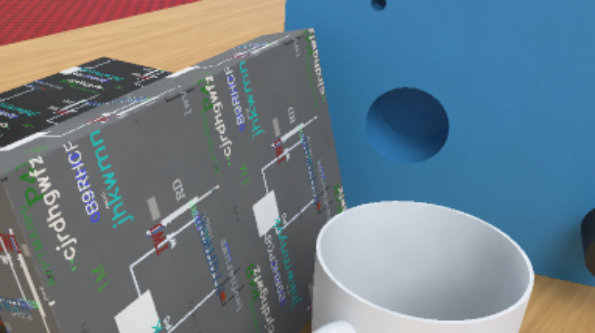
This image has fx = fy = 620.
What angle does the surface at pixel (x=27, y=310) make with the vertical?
0°
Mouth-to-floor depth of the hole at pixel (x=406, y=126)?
37 mm
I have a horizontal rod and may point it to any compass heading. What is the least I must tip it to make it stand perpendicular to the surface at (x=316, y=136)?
16°
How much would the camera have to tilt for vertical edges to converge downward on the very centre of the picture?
63°
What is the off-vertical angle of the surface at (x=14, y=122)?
90°
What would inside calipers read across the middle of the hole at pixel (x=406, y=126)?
43 mm
